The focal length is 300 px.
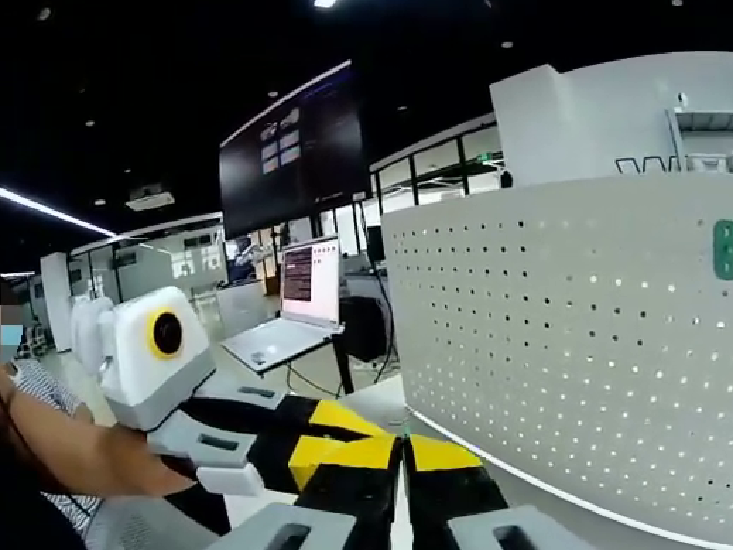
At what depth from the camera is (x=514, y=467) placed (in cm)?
31.1

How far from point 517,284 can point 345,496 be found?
284 mm

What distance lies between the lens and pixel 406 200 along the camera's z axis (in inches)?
187.65

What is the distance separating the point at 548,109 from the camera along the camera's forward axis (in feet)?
6.714

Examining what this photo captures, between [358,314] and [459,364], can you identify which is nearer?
[459,364]

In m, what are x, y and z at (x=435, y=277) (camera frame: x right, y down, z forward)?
(0.095, 0.004, 0.403)

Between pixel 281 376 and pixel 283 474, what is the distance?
2.633m

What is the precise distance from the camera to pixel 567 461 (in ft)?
0.776

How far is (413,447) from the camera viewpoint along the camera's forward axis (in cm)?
8.7

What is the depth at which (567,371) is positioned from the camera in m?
0.241

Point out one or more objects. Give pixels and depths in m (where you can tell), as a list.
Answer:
- large dark monitor [295, 153]: 0.698 m
- laptop [304, 280]: 0.893 m
- white table [591, 522]
- pegboard [591, 358]: 0.217 m
- green plate [726, 249]

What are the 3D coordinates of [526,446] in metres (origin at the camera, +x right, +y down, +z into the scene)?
(0.198, 0.216, 0.293)

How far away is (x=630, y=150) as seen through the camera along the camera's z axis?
5.240ft

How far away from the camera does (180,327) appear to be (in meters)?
0.145

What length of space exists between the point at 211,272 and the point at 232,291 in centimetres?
169.3

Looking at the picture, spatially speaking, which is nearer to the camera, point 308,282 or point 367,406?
point 367,406

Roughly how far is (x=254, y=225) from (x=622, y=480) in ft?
3.179

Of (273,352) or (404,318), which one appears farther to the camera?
(273,352)
